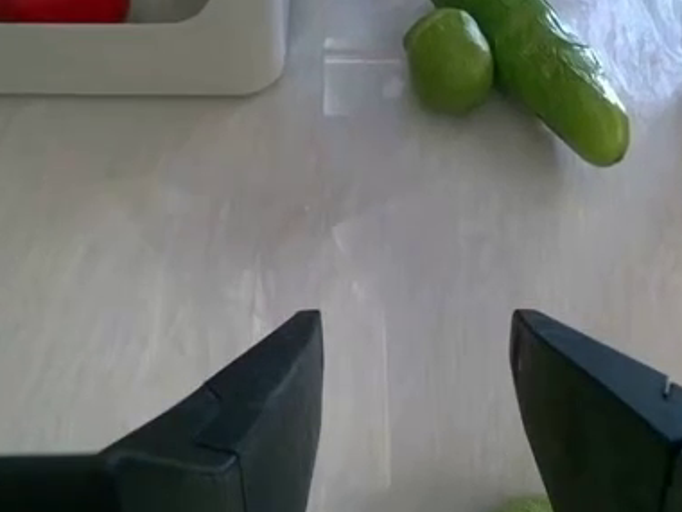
(1) Of the cucumber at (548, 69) or the lime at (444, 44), which one would someone be wrong to call the one on the left in this photo?
Solution: the cucumber
(2) Which half of the picture would contain the lime, right or left, after a flip that keeps the top and bottom edges where they are?
Solution: left
(3) Which side edge of the image, right or left, would the cucumber reach if pushed sideways along the longest route out?
Solution: left
